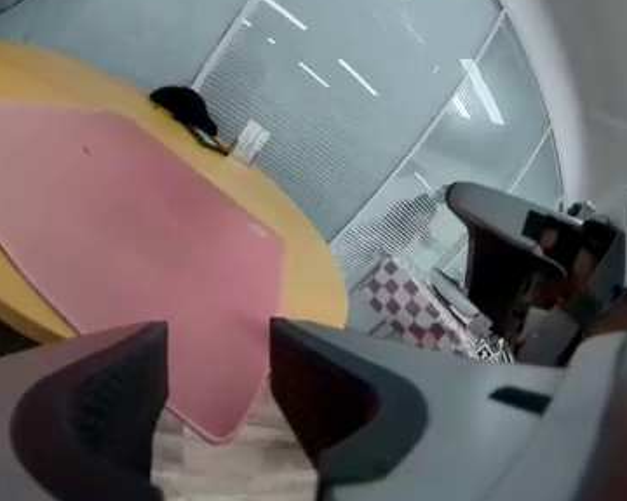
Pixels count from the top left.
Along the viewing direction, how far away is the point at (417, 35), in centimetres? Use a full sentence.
Seen from the camera, the point at (417, 35) lies at a depth of 103.8 centimetres.
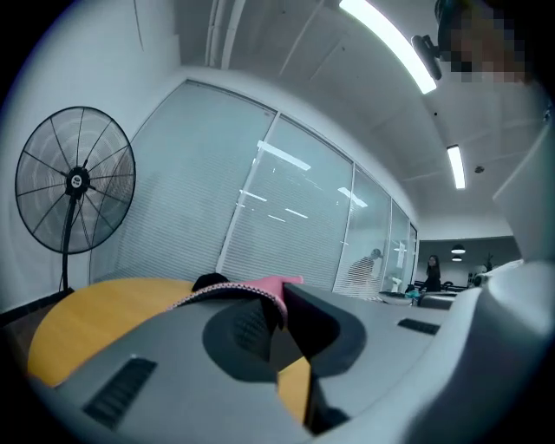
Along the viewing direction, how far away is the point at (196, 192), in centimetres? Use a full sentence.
Seen from the camera, the point at (196, 192) lies at a depth of 79.4 centimetres.
